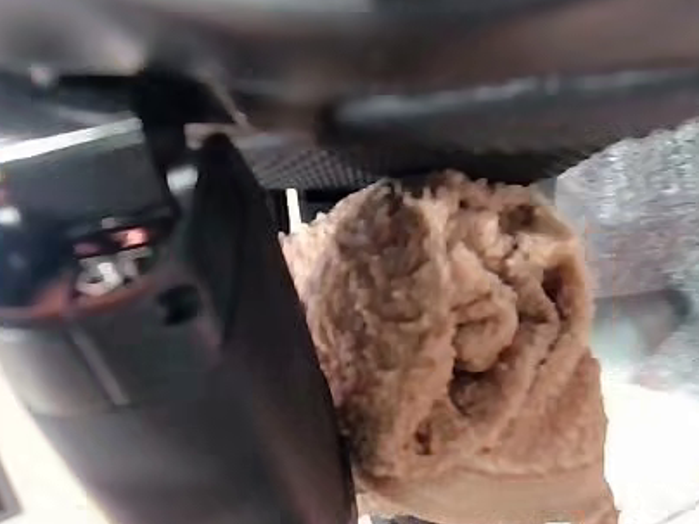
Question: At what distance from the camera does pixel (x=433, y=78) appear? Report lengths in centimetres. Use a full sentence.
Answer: Pixel (x=433, y=78) sits 5 cm from the camera.

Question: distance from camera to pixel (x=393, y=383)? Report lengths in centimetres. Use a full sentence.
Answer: From where the picture was taken, pixel (x=393, y=383) is about 8 cm away.

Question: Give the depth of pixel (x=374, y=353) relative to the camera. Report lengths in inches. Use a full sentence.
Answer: The z-distance from the camera to pixel (x=374, y=353) is 3 in.

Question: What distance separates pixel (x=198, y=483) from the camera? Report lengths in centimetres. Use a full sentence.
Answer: Looking through the camera, pixel (x=198, y=483) is about 6 cm away.

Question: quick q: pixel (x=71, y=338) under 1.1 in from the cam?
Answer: No.

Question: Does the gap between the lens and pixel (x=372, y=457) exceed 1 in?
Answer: Yes.

